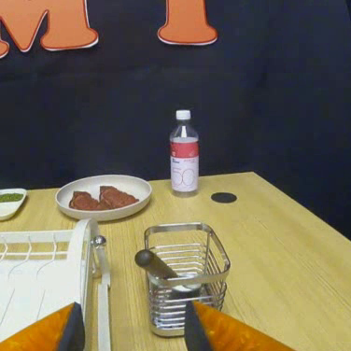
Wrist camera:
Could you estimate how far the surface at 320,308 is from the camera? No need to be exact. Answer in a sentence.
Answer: The camera's distance to the surface at 320,308 comes out to 287 millimeters.
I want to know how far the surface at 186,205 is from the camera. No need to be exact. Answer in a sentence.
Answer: The distance from the camera to the surface at 186,205 is 581 millimeters.
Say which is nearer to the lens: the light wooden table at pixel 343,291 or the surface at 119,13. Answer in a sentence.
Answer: The light wooden table at pixel 343,291 and the surface at 119,13 differ in depth, and the closer of them is the light wooden table at pixel 343,291.
